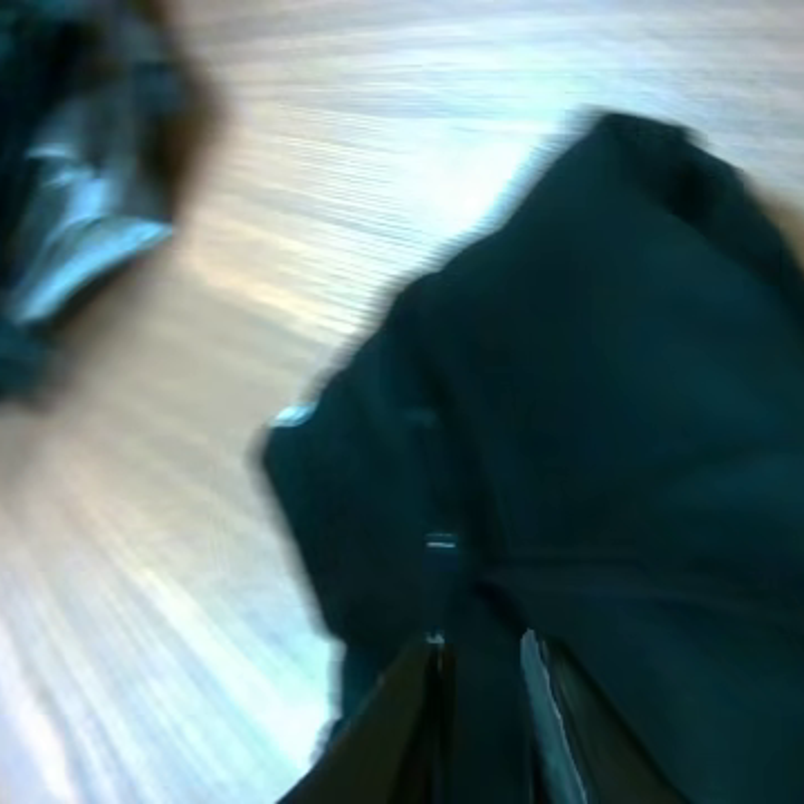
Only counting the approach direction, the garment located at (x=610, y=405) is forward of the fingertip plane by 11.5 centimeters.
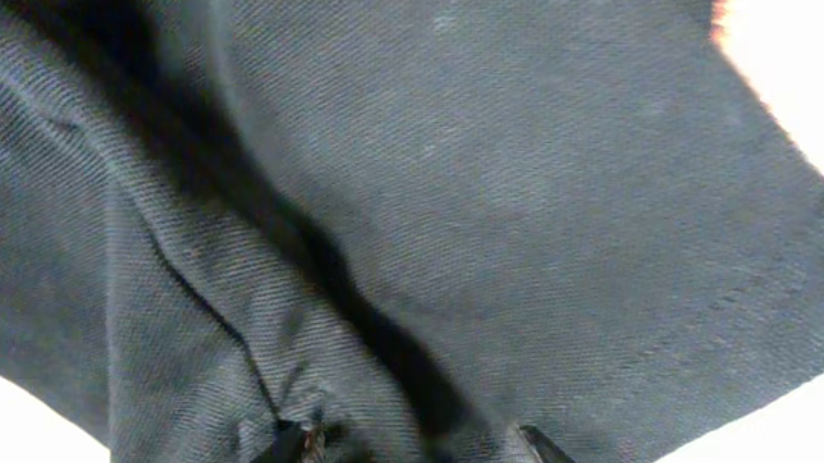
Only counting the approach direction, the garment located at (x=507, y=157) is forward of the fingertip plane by 1.7 centimeters.
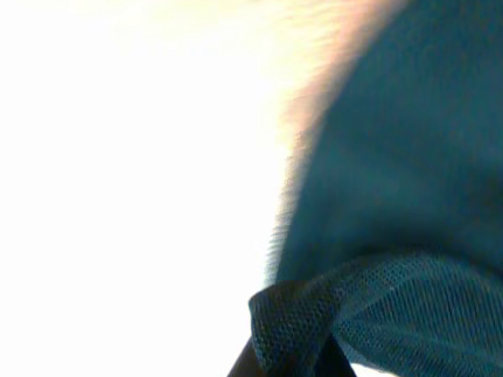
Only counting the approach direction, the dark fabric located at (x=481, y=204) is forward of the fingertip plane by 4.4 centimeters.
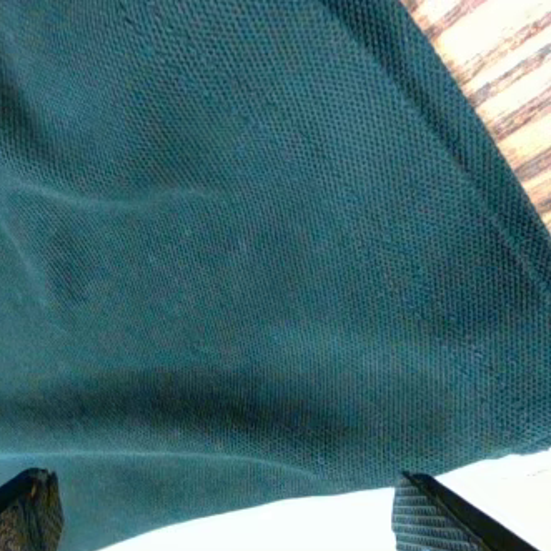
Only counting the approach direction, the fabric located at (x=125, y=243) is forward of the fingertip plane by 4.5 centimeters.
